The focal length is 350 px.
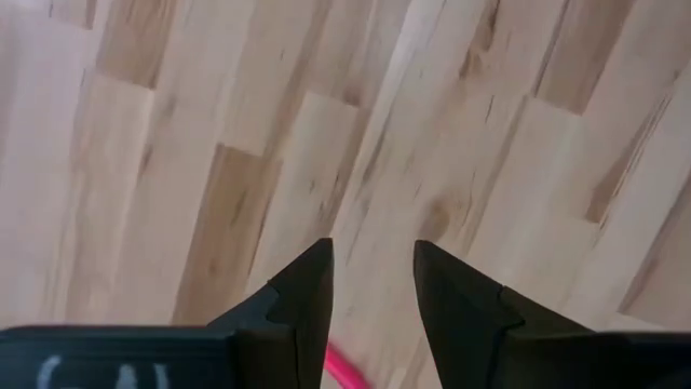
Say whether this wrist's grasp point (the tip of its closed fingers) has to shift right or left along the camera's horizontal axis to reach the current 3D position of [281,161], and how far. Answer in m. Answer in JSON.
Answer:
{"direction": "left", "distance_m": 0.053}

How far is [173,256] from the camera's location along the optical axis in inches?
9.30

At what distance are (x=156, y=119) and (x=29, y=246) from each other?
0.12 m

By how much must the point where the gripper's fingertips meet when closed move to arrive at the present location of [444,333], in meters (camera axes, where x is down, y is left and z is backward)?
(0.013, -0.013, 0.027)

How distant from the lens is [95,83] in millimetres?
213

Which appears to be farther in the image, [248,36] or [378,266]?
[378,266]

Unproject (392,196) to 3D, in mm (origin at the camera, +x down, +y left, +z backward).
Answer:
(-1, -30, -234)

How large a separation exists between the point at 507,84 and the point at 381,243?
0.433 feet

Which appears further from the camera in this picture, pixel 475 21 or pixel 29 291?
pixel 29 291

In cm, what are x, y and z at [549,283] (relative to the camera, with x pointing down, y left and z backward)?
(6.2, -14.6, -25.2)

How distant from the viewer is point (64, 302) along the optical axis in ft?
0.78

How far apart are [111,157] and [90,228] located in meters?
0.05

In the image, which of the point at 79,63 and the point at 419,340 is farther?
the point at 419,340

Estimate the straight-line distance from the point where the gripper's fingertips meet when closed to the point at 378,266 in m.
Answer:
0.14

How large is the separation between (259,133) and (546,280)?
226mm

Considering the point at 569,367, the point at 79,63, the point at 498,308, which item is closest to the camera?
the point at 569,367

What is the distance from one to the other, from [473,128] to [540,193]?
0.07 meters

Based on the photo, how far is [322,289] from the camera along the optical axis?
0.08 metres

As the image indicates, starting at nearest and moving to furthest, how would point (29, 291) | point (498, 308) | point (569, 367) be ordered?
point (569, 367) → point (498, 308) → point (29, 291)

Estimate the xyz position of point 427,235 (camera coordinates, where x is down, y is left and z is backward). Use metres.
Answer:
(0.026, -0.054, -0.241)

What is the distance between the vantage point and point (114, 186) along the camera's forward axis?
225 millimetres

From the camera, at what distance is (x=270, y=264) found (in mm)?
240

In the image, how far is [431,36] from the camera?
0.707 feet

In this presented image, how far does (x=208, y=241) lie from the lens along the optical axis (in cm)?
23.5

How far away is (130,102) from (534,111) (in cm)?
25.8

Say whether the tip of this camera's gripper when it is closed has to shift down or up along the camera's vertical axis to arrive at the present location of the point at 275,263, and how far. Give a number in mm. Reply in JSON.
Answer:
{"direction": "down", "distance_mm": 26}

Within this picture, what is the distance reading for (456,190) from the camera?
23.6 centimetres
